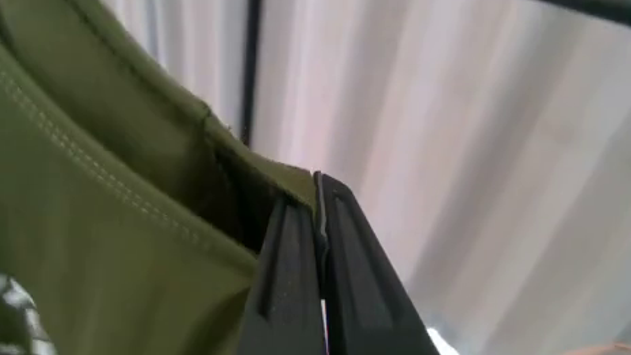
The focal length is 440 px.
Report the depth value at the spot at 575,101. 90.0 cm.
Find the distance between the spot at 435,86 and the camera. 109.1 cm.
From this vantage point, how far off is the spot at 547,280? 104.4 cm.
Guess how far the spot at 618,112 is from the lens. 84.6 cm.
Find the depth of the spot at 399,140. 123.4 cm.
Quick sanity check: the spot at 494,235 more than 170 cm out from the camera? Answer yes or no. No.
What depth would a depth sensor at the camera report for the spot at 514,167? 102.7 cm.
